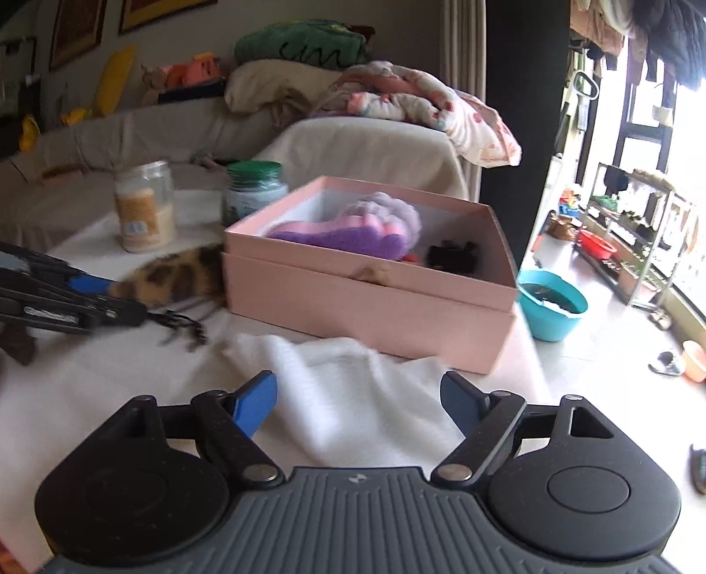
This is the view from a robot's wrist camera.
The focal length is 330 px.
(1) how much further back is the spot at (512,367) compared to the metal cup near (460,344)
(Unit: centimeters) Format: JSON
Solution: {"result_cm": null}
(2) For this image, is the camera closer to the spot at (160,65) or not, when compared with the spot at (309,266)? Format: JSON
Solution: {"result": false}
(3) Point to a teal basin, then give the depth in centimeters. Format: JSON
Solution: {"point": [552, 309], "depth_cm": 102.5}
